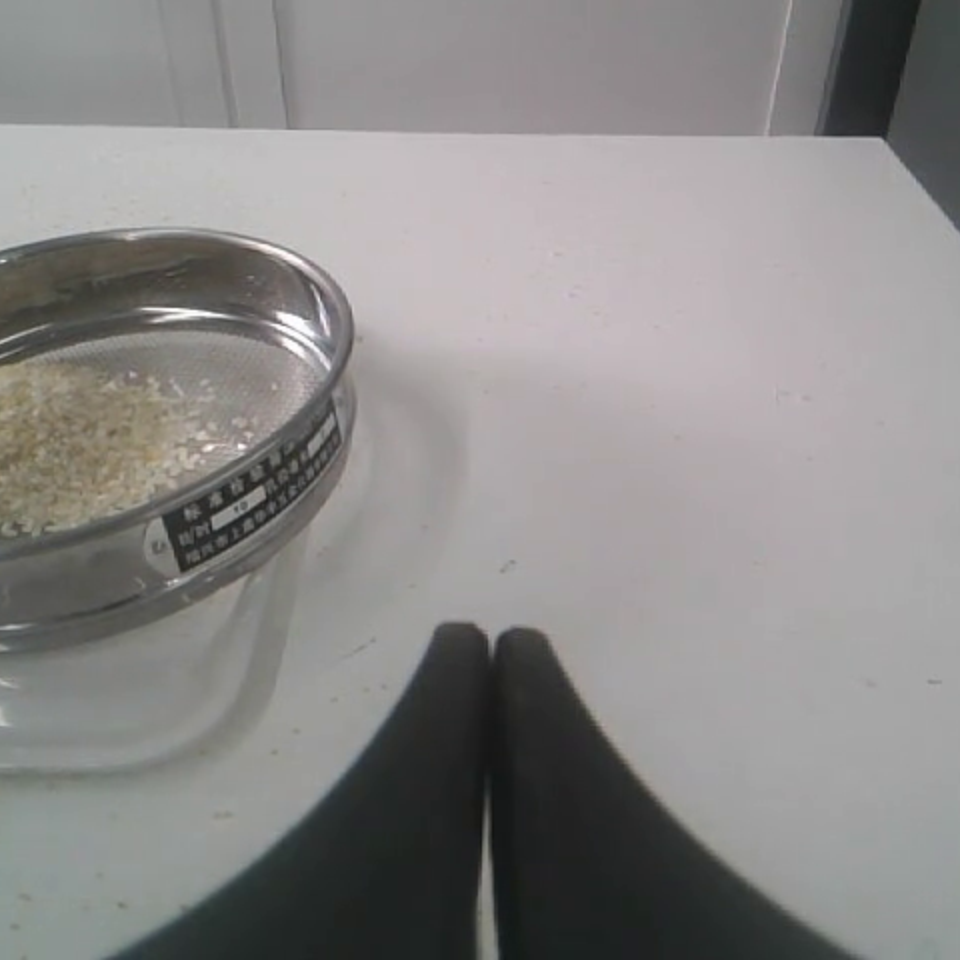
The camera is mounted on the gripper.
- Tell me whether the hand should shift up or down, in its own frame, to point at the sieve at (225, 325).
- Move the gripper down.
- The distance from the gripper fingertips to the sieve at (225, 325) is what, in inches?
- 14.2 in from the fingertips.
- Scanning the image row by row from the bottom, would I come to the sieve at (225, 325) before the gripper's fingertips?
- No.
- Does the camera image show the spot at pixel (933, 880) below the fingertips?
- Yes.
